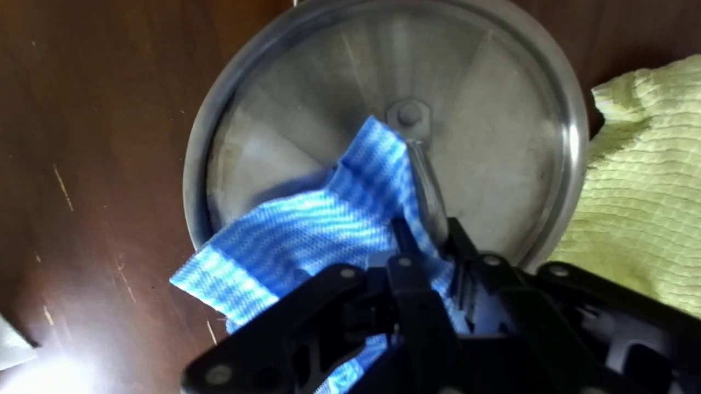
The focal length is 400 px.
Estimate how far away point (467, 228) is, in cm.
23.5
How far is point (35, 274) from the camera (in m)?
0.313
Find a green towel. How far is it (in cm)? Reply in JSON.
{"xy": [631, 237], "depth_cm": 34.9}
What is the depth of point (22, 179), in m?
0.282
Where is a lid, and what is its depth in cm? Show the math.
Position in the image: (351, 56)
Edge pixels: (197, 116), (587, 135)
Apparent span = sqrt((587 - 197)^2 + (135 - 116)^2) = 390 px
Actual span: about 19.8 cm
Distance = focal length * actual span / apparent span = 400 * 19.8 / 390 = 20.3 cm
